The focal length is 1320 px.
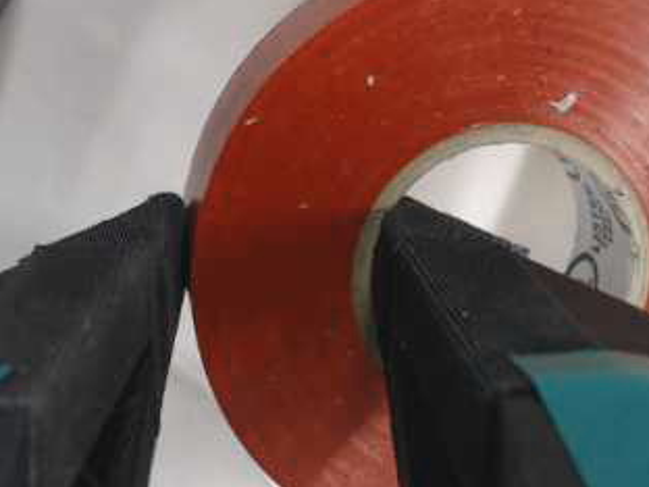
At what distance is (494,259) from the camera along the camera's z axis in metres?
0.12

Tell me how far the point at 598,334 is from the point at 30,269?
5.4cm

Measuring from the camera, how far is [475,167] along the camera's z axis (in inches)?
8.46

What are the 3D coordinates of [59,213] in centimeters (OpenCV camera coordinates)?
(-4.1, -0.5, 20.5)

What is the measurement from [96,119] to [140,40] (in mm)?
14

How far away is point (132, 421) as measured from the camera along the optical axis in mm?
134

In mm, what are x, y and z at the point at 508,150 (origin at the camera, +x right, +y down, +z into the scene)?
(30, -15, 215)

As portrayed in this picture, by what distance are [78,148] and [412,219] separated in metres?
0.09

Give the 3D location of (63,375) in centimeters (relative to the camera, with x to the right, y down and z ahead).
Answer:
(-1.9, 1.0, 9.6)

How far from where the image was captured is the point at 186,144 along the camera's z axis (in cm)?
20.8

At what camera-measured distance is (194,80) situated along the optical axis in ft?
0.68

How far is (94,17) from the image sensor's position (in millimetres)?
205

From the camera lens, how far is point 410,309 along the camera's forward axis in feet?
0.41

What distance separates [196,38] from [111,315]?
101mm

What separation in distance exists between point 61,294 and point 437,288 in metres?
0.03

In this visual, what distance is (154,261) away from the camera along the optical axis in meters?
0.14

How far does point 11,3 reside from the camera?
203mm

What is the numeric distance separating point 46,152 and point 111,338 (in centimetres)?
9.7
